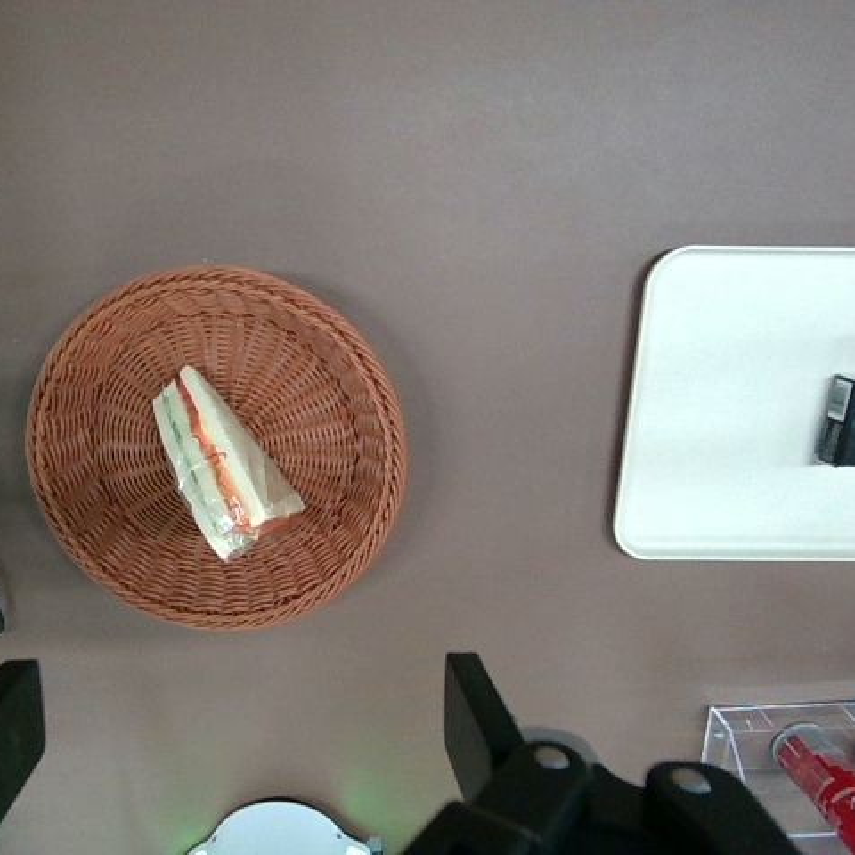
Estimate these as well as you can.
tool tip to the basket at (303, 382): 0.399 m
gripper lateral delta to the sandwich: 0.057 m to the left
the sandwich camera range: 0.479 m
